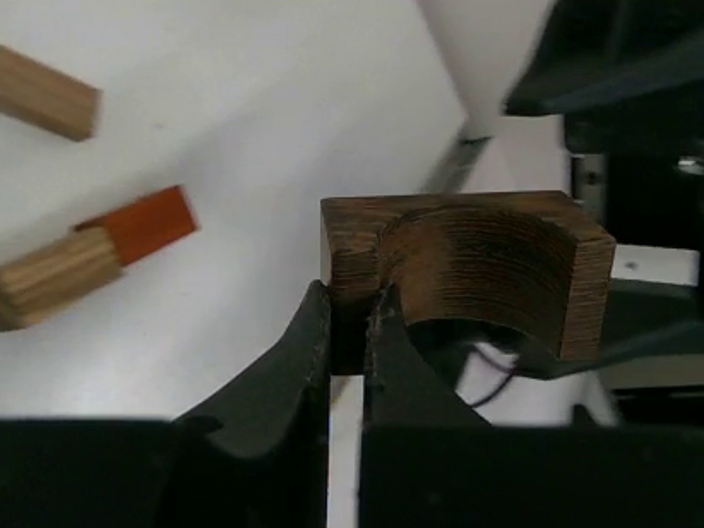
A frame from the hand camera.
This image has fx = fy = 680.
Taking depth into account, what's the distance between the dark brown block at pixel (459, 271) and the spot at pixel (439, 139)? Round it. Reply in plain English.
About 60 cm, straight-line.
The spot at pixel (518, 24) or the dark brown block at pixel (459, 271), which one's closer? Reply in plain English.
The dark brown block at pixel (459, 271) sits closer.
Compute the norm of the vector from the spot at pixel (2, 381) to the spot at pixel (153, 139). Round it. Reply in plain English.
It's about 17 cm.
Check whether the spot at pixel (439, 139) lies at a greater depth than the spot at pixel (2, 381). Write 1 for yes and 0 for no.
1
From the camera, how far is the spot at pixel (316, 378)? Round it. Reply in plain English.
About 10 cm.
how far away is the spot at pixel (281, 95) from the camera in this shot
Round it. Reply in plain English.
Around 53 cm.
Tell me the distance from the viewpoint to the spot at pixel (153, 139). Round it. Reply in plain English.
It's about 43 cm away.
What is the distance between the camera and the spot at pixel (17, 79)? Round it. Reply in plain English.
The camera is 34 cm from the spot at pixel (17, 79).
